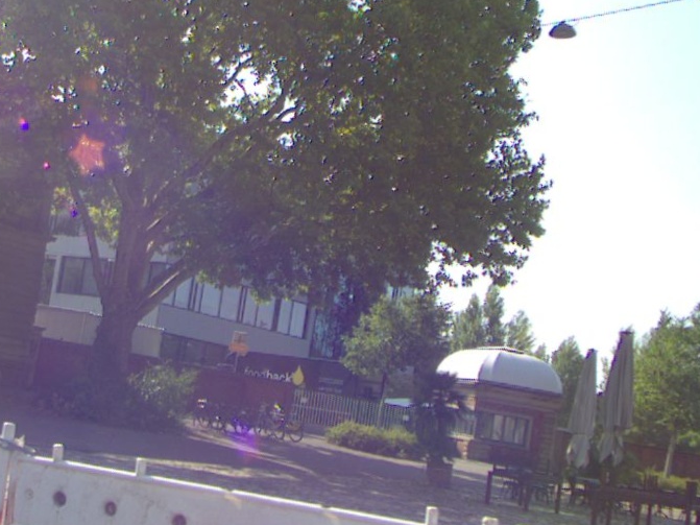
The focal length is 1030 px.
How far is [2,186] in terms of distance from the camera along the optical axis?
2130cm

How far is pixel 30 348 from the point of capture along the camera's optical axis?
3492 centimetres

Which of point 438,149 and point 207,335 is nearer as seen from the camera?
point 438,149

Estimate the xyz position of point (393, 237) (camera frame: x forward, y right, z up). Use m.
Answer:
(33.22, 1.21, 0.72)

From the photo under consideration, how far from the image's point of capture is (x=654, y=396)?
153 ft

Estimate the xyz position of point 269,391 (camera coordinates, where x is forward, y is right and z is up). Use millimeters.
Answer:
(43759, -3422, -5279)

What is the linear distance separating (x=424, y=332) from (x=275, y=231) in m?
8.46

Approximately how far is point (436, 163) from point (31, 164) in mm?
13412

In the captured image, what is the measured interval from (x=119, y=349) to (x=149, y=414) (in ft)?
8.50

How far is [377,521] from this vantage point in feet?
44.8

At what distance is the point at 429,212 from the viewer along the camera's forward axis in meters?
28.7

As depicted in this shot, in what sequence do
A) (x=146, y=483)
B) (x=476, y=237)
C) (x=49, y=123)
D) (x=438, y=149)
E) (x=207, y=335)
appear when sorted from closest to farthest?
(x=146, y=483) < (x=49, y=123) < (x=476, y=237) < (x=438, y=149) < (x=207, y=335)

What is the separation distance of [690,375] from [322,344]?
110ft

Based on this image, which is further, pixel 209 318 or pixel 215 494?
pixel 209 318

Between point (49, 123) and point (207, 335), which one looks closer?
point (49, 123)

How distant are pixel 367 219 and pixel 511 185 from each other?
13.4 ft

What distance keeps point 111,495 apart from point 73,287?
57502 mm

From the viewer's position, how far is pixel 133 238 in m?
29.8

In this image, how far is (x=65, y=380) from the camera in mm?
30248

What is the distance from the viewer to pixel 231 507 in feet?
39.5

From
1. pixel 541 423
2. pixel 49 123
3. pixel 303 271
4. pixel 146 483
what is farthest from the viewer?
pixel 541 423

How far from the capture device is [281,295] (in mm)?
41029

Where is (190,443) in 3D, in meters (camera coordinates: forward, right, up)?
(26.26, -4.11, -4.50)
